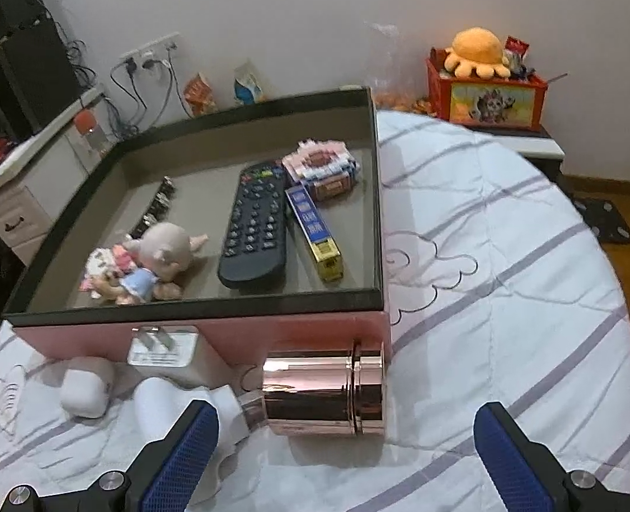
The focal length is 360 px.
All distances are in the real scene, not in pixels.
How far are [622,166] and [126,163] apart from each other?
5.703 feet

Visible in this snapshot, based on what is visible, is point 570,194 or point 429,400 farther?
point 570,194

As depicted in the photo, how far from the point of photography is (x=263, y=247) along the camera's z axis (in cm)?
22.9

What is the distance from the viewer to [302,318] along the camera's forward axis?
16.0cm

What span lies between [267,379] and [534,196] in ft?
0.79

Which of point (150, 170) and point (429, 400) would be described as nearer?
point (429, 400)

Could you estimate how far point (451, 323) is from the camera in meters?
0.19

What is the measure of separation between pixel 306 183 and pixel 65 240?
0.23 metres

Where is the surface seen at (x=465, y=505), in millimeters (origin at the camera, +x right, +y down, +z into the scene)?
(66, 108, 122)

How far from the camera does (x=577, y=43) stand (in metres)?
0.83

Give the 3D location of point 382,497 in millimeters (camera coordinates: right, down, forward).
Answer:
(29, 107, 134)

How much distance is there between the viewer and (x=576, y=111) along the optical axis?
3.332 feet

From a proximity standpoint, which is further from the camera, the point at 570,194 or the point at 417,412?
the point at 570,194

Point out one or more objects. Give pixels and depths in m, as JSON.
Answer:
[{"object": "rose-gold cylinder", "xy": [323, 394], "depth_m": 0.141}, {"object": "earbud case", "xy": [86, 385], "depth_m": 0.190}, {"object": "doll", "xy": [157, 259], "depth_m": 0.224}, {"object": "charger plug", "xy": [163, 350], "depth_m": 0.164}, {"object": "remote control", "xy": [257, 228], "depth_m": 0.244}, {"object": "pink box", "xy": [257, 333], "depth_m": 0.172}]

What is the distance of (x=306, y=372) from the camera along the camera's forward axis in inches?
5.77

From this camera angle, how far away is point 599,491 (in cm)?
4.9

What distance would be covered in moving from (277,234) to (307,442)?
0.13m

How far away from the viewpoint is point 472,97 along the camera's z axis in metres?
0.87
